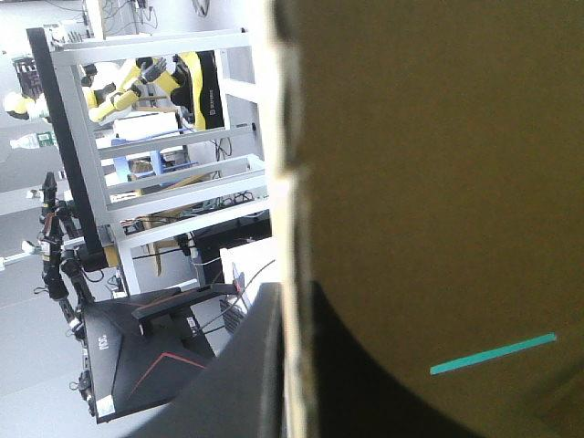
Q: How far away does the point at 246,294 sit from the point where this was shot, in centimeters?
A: 161.4 cm
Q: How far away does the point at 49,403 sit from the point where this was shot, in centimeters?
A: 256.3 cm
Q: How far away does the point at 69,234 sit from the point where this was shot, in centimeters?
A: 201.7 cm
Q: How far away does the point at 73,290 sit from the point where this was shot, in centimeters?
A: 186.2 cm
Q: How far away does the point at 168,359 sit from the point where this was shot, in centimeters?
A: 146.5 cm
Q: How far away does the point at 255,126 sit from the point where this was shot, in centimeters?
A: 280.5 cm
